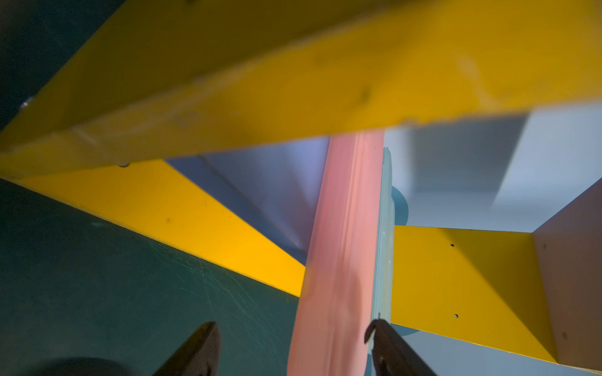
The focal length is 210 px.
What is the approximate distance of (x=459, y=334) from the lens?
374mm

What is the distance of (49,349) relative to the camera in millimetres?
122

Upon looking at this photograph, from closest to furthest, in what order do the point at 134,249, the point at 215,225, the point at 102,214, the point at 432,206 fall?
the point at 102,214
the point at 134,249
the point at 215,225
the point at 432,206

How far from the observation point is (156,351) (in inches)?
6.95

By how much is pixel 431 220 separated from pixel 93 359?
2.260 feet

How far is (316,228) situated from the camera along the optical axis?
3.59 inches

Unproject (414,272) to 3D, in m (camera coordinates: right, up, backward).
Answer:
(0.244, -0.131, -0.437)

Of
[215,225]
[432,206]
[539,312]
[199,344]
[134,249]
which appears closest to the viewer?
[199,344]

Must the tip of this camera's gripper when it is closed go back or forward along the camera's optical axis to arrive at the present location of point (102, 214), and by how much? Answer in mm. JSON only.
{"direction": "forward", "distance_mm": 38}

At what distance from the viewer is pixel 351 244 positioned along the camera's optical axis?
0.289 feet

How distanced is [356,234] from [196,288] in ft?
0.60

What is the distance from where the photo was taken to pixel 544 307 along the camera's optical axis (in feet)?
1.12

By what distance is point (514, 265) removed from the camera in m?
0.38

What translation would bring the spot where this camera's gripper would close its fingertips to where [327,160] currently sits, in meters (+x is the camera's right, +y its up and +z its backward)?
(0.015, 0.070, -0.008)

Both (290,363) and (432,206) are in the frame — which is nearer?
(290,363)

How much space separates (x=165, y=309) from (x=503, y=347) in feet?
1.65

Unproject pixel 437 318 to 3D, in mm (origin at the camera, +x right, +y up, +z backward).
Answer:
(263, -199, -393)

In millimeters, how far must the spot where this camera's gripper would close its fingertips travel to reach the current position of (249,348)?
239

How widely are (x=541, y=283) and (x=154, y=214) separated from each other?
569mm

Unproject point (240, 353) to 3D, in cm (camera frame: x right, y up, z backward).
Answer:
(-7.2, -17.7, -26.9)

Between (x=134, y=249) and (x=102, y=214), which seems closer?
(x=102, y=214)

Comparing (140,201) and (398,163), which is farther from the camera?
(398,163)

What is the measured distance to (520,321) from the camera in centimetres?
34.7

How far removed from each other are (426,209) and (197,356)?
2.034 ft

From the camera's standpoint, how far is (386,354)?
0.07 meters

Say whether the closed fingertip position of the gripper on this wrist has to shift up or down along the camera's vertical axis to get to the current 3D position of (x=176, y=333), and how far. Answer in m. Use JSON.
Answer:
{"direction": "down", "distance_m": 0.059}

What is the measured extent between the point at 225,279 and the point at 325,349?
19.6cm
